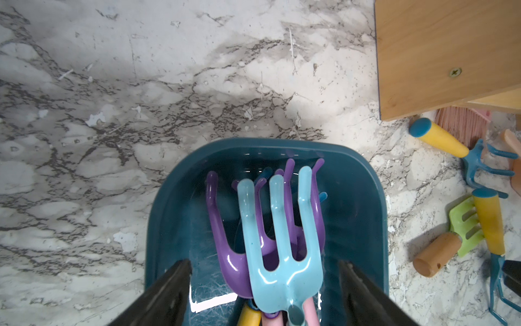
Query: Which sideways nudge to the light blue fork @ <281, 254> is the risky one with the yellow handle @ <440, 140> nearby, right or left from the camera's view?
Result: right
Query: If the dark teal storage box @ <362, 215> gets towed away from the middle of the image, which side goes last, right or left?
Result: left
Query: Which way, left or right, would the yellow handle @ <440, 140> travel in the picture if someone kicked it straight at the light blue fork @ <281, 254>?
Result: left
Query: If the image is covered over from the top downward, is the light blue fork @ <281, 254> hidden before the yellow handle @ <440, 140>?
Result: no
